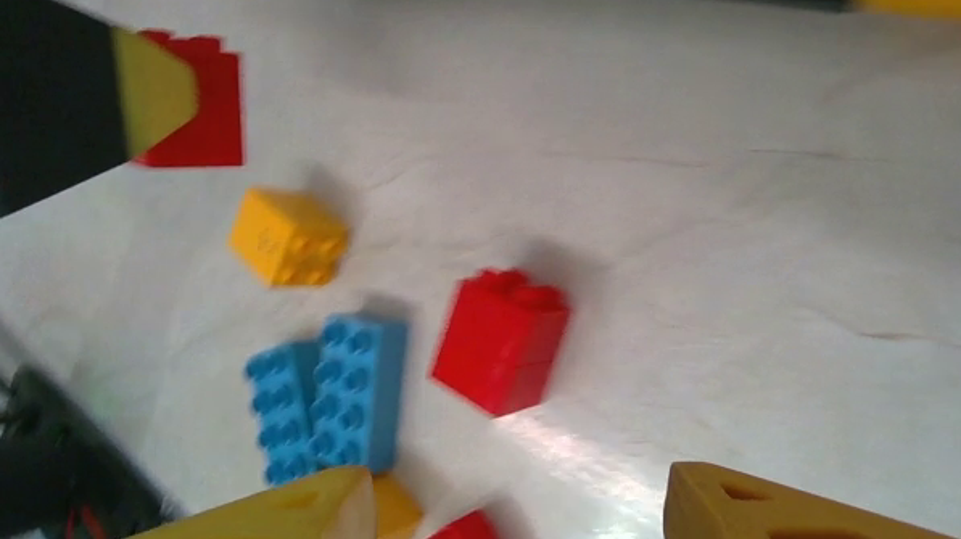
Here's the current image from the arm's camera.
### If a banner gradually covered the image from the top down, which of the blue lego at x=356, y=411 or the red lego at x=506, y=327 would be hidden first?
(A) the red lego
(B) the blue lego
A

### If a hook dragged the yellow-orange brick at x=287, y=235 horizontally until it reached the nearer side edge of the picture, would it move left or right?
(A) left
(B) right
A

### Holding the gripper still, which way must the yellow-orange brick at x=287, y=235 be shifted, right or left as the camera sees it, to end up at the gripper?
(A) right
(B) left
A

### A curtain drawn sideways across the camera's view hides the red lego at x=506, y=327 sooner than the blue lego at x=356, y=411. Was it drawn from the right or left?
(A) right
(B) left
A

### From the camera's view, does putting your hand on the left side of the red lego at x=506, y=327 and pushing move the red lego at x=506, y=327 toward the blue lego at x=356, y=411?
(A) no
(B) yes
A

